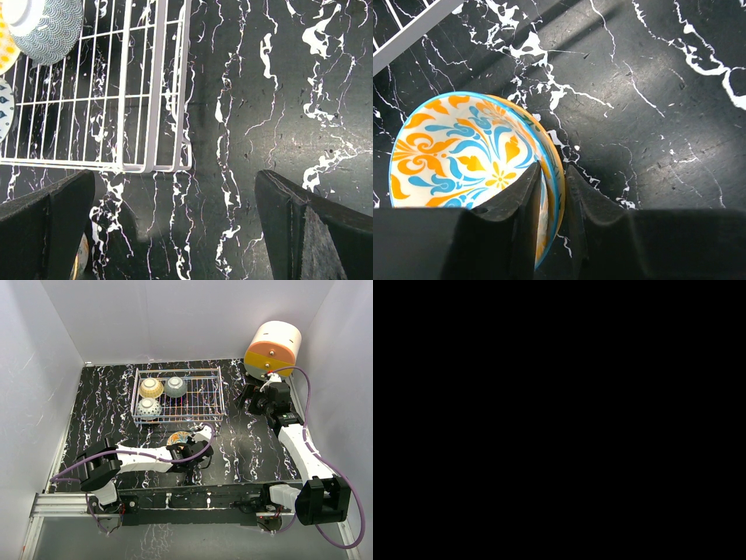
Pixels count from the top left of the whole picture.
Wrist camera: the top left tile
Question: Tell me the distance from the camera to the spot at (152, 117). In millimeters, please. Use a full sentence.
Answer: The camera sees the spot at (152, 117) at a depth of 248 mm.

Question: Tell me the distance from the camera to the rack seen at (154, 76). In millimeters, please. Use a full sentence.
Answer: The camera sees the rack seen at (154, 76) at a depth of 250 mm.

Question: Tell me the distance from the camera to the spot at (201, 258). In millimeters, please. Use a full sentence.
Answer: The camera sees the spot at (201, 258) at a depth of 323 mm.

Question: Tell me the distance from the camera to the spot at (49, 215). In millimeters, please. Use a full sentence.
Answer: The camera sees the spot at (49, 215) at a depth of 98 mm.

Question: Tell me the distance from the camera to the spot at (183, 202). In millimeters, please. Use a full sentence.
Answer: The camera sees the spot at (183, 202) at a depth of 339 mm.

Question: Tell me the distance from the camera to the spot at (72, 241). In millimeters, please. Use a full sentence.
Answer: The camera sees the spot at (72, 241) at a depth of 119 mm.

